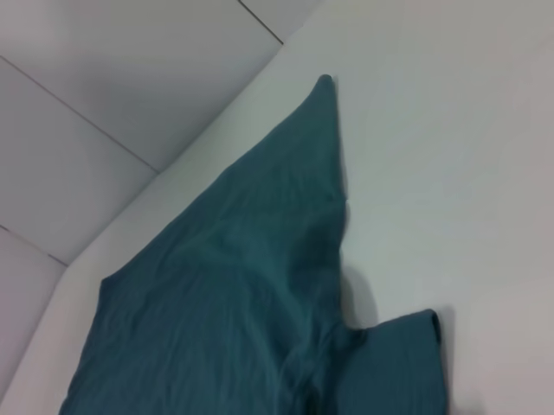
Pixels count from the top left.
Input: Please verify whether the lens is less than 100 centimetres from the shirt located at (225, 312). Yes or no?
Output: yes
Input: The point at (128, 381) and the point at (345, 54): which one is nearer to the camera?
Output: the point at (128, 381)
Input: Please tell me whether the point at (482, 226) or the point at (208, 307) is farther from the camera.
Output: the point at (208, 307)
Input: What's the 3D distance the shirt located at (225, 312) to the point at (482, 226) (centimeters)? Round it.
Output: approx. 27 centimetres
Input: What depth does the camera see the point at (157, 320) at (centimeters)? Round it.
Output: approx. 63 centimetres
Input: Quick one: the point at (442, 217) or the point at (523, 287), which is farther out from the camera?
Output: the point at (442, 217)
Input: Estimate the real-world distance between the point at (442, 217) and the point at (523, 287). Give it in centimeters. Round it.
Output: approx. 9 centimetres
